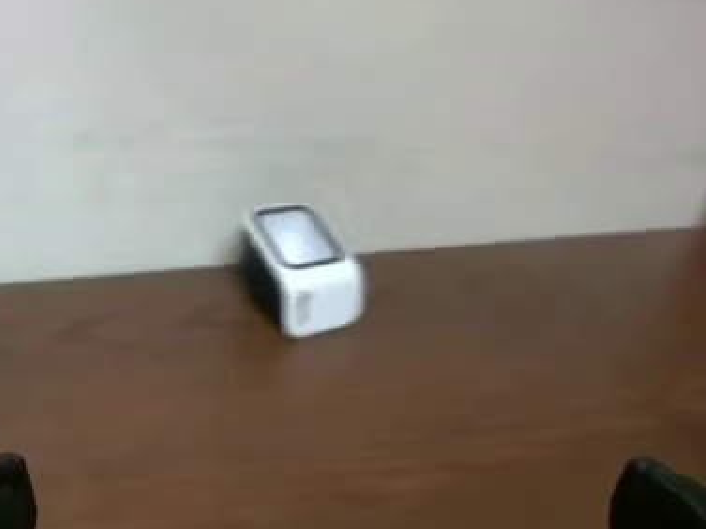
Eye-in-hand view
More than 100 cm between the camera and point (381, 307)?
Nope
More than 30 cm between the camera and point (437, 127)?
Yep
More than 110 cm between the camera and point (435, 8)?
Nope
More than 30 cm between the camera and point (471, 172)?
Yep
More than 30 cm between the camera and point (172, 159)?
Yep
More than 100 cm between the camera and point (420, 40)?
Nope
